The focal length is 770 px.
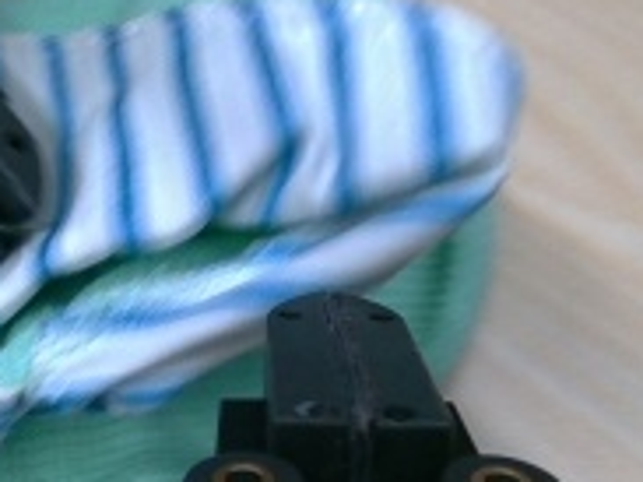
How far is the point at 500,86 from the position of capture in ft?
0.35

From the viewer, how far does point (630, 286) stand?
0.17 metres

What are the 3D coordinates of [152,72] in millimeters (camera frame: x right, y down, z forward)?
(-27, -27, 121)

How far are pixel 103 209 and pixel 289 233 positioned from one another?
0.081ft

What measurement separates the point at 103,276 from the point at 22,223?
14mm

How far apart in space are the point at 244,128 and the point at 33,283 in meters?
0.04

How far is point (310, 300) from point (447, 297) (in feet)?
0.23

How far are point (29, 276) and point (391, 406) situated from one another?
0.05 m

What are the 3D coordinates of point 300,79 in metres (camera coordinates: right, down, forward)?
(-0.003, -0.023, 0.111)

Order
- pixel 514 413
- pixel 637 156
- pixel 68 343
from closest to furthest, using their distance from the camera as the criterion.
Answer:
pixel 68 343 → pixel 514 413 → pixel 637 156

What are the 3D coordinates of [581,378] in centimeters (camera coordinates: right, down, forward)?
(5.1, 2.7, 15.5)

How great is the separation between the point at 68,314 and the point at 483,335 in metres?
0.09

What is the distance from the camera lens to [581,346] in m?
0.16

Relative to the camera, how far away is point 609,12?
213 mm

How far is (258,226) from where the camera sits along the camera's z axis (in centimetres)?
10.1

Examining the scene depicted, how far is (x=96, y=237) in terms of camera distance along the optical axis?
0.10 m

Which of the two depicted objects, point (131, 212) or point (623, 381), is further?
point (623, 381)

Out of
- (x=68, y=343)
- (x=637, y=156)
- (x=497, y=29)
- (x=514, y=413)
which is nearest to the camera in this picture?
(x=68, y=343)

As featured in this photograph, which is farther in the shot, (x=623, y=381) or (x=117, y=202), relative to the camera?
(x=623, y=381)

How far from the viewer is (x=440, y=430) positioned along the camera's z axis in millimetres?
71

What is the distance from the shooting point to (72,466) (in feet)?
0.38

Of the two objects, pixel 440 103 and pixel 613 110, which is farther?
pixel 613 110

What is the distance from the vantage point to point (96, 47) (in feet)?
0.44
